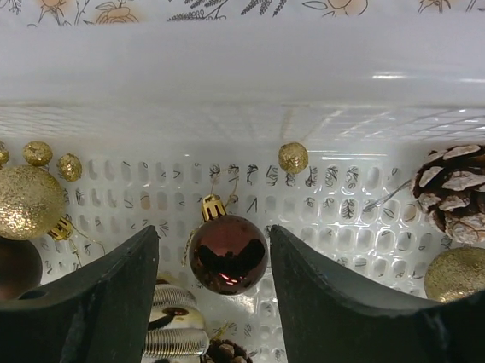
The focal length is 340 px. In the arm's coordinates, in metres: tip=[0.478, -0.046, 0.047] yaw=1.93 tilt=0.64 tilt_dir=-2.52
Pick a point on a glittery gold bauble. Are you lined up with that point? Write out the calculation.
Glittery gold bauble: at (21, 199)
Spot straight below the gripper: (212, 236)
Offset right in the picture: about -0.089 m
Offset up in the picture: about 0.015 m
Picture right, in the arm's axes = (cos(yaw), sin(yaw)) = (cos(1.93), sin(1.93)) = (-0.352, 0.936)
Picture up, in the arm's axes = (-sin(yaw), cos(yaw)) = (-0.936, -0.352)
Move = offset right * picture right + offset up * picture up = -0.089 * (-0.352, 0.936) + 0.015 * (-0.936, -0.352) = (0.017, -0.089) m
New position = tip + move = (0.478, -0.046) + (0.017, -0.089) = (0.495, -0.135) m
Length of the move = sqrt(0.017^2 + (-0.089)^2) = 0.091 m
Lined up (within 0.02 m)? 0.091 >= 0.02, so no
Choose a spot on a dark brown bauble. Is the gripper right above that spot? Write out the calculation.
Dark brown bauble: at (228, 248)
Spot straight below the gripper: (212, 236)
Offset right in the picture: about 0.007 m
Offset up in the picture: about -0.004 m
Picture right, in the arm's axes = (cos(yaw), sin(yaw)) = (cos(1.93), sin(1.93)) = (-0.352, 0.936)
Picture up, in the arm's axes = (-sin(yaw), cos(yaw)) = (-0.936, -0.352)
Move = offset right * picture right + offset up * picture up = 0.007 * (-0.352, 0.936) + (-0.004) * (-0.936, -0.352) = (0.001, 0.008) m
New position = tip + move = (0.478, -0.046) + (0.001, 0.008) = (0.479, -0.038) m
Length of the move = sqrt(0.001^2 + 0.008^2) = 0.008 m
Lined up (within 0.02 m)? 0.008 < 0.02, so yes
